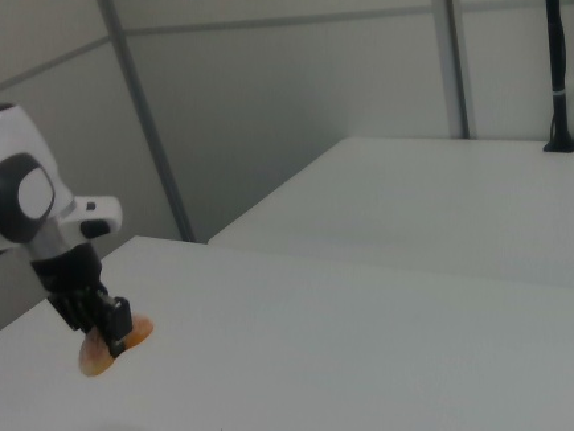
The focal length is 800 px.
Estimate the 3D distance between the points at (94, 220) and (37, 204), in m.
0.100
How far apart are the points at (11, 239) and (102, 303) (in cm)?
19.4
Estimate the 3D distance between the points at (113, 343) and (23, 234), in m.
0.254
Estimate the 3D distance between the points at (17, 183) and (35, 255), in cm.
14.1
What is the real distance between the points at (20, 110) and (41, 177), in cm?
8.8
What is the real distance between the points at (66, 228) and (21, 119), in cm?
13.2
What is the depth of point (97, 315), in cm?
104.8
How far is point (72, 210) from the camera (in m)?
0.970
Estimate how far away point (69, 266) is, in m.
0.988
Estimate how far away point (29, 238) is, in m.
0.876
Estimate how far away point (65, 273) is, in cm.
98.9
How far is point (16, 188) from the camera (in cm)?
84.3
